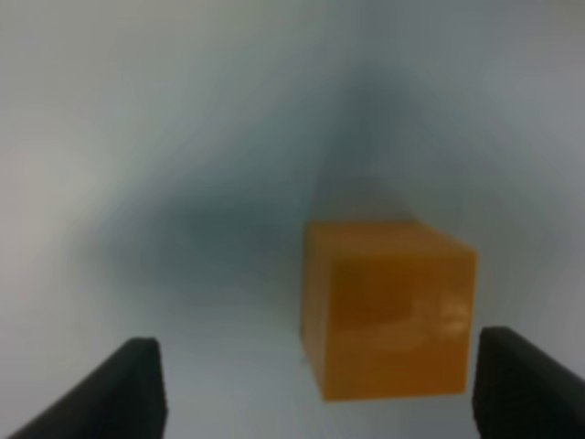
How wide must the gripper open to fit around the orange block? [centimetres] -> 5.1 cm.
From the camera, how far is the orange block? [centimetres] -> 14.3 cm.
